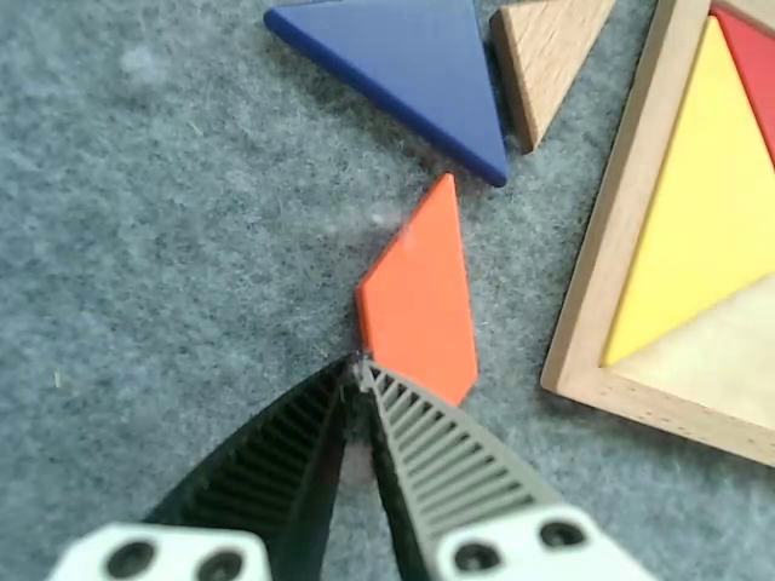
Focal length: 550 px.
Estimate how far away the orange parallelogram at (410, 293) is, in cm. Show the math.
Physical size ~ 2.6 cm
Endpoints: (356, 300), (468, 287)
Apparent size = sqrt((468 - 356)**2 + (300 - 287)**2) = 113 px
Distance = focal length * physical size / apparent size = 550 * 2.6 / 113 = 12.7 cm
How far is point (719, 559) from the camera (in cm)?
15.2
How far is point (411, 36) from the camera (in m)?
0.119
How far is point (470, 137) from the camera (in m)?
0.123
